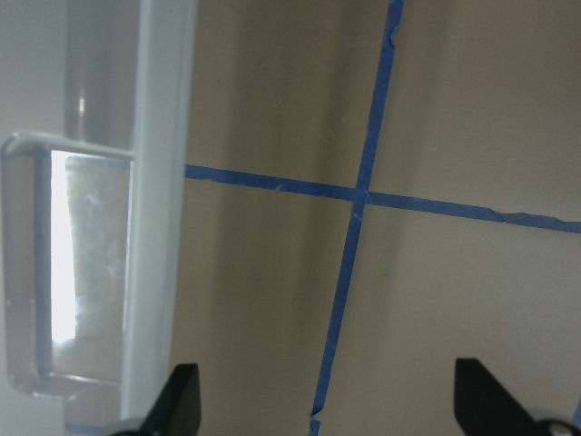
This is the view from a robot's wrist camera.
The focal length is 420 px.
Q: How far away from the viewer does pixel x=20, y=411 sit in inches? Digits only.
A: 13.7
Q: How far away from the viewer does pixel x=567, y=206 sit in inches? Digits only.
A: 12.9
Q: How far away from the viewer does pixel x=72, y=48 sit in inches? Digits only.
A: 11.2
